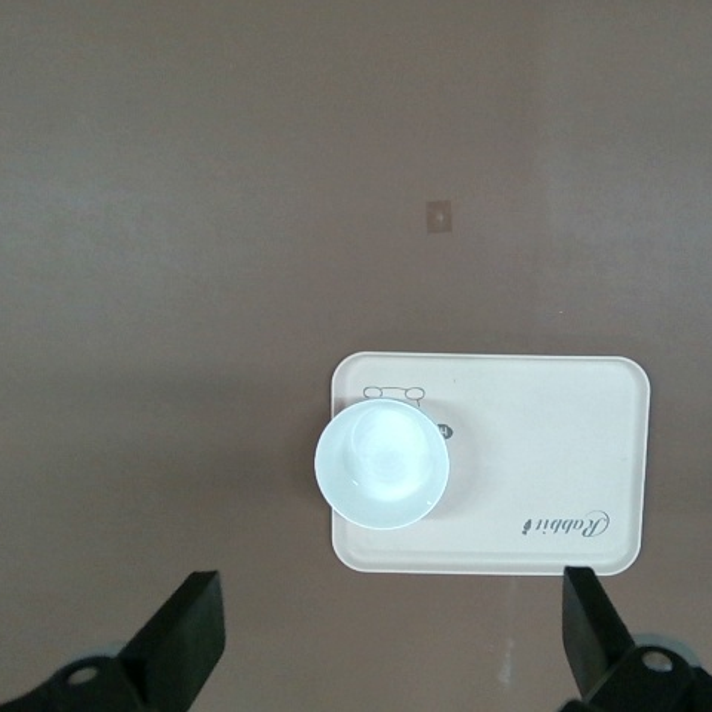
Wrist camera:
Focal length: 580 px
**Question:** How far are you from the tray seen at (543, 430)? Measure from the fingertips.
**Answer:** 0.415 metres

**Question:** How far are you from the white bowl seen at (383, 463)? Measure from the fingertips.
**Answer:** 0.390 metres

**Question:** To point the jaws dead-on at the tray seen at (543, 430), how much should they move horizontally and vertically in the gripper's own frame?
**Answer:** 0.119 metres right and 0.039 metres down

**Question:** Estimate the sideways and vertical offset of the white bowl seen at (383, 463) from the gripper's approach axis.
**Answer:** 0.037 metres left and 0.068 metres down

